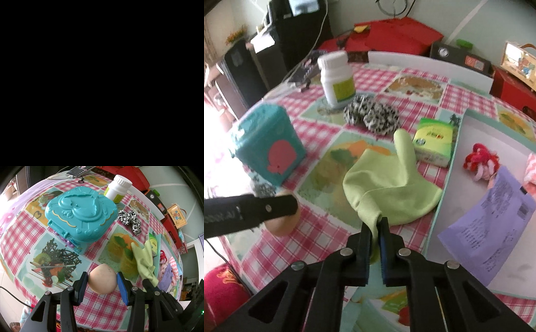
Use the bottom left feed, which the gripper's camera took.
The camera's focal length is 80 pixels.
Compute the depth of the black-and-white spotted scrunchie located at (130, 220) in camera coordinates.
18.1 cm
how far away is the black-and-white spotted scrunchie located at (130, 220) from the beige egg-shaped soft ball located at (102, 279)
16.1 cm
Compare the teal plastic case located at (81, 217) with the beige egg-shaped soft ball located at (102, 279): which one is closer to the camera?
The teal plastic case
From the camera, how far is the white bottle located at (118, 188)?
14.8 cm
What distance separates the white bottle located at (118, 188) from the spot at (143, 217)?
18.2 cm
